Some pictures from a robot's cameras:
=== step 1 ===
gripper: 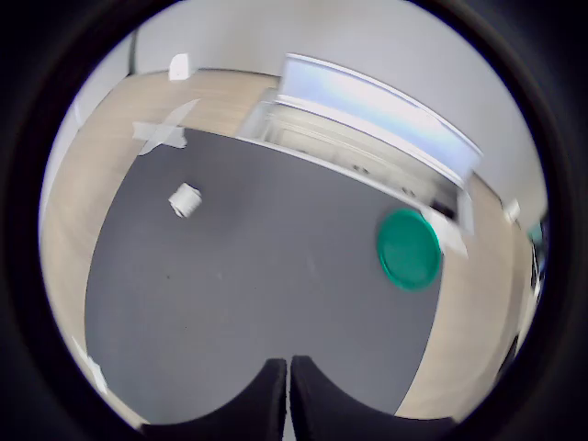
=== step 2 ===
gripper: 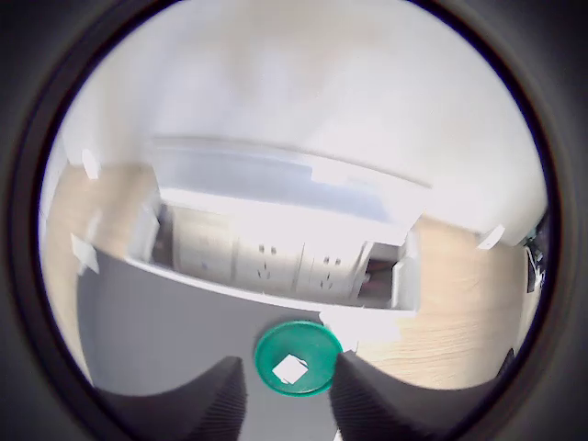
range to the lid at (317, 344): 8.9 in
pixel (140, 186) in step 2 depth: 10.8 in
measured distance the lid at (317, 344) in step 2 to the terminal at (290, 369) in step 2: 1.5 in
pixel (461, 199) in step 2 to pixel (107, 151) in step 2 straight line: 19.4 in
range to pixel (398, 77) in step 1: 9.6 in
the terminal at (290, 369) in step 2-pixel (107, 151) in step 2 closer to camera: The terminal at (290, 369) in step 2
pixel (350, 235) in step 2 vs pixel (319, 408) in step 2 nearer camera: Pixel (319, 408) in step 2
